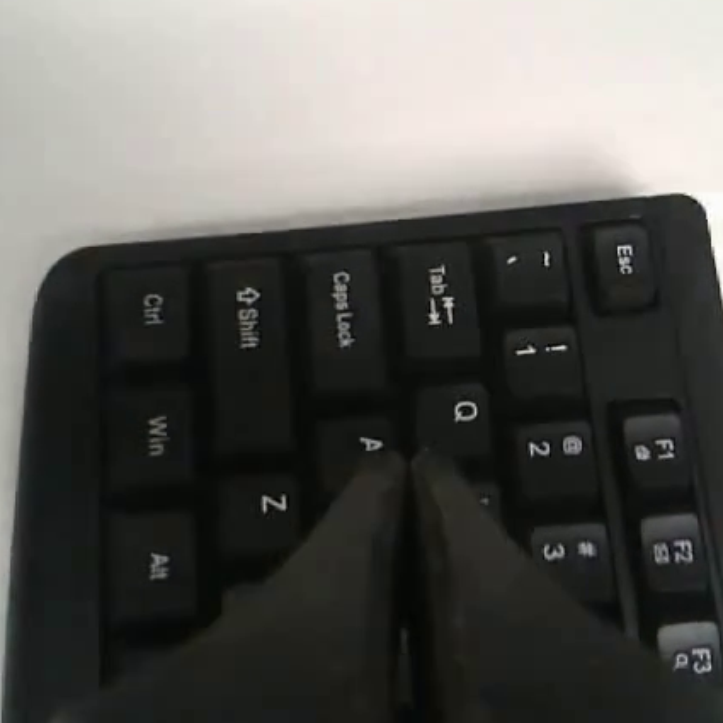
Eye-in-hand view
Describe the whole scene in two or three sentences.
A black keyboard with white lettering lies on a plain white surface, turned so that its Esc key is toward the upper right and its Ctrl key is toward the upper left. Two dark gripper fingers reach in from the bottom, their tips together near the A and Q keys. Only part of the keyboard is in view.
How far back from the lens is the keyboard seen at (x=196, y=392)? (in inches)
About 6.4 inches.
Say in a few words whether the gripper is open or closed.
Closed, or very nearly so
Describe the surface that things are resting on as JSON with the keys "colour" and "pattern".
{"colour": "white", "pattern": "plain"}
